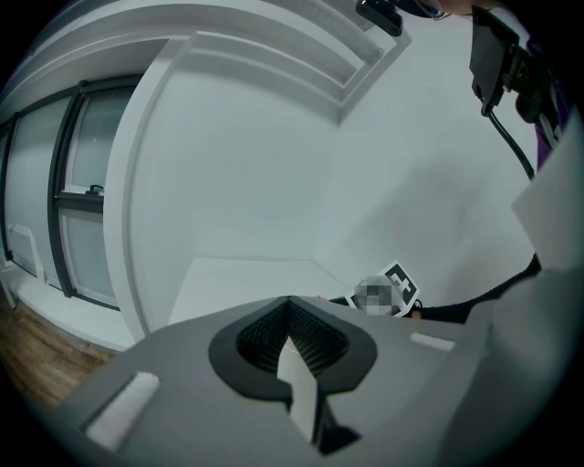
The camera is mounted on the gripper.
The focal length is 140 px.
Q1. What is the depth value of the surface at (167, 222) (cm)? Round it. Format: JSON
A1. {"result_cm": 44}

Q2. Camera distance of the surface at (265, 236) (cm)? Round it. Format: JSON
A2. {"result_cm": 65}

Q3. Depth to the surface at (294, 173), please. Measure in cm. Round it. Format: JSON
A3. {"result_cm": 64}

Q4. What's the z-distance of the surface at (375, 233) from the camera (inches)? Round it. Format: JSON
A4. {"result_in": 19}

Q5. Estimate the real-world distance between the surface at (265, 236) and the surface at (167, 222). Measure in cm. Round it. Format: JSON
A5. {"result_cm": 43}

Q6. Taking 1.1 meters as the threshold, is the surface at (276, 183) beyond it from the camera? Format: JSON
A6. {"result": false}

